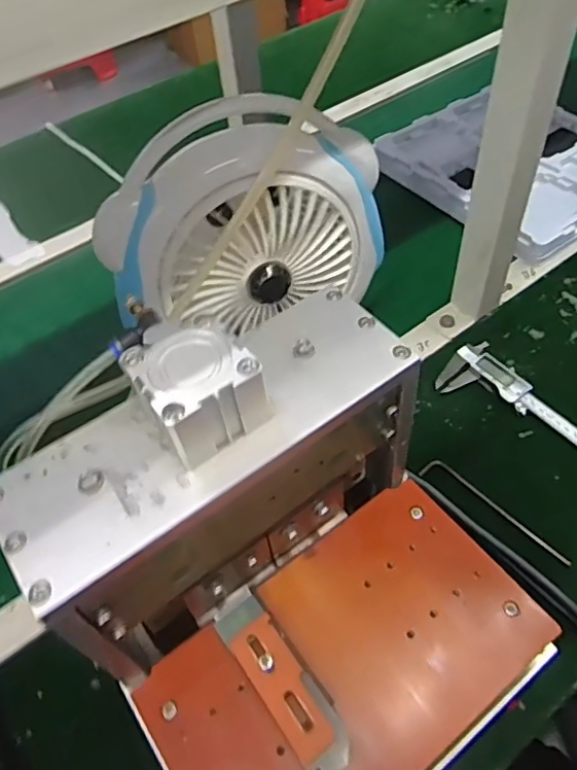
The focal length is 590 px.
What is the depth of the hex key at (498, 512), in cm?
52.7
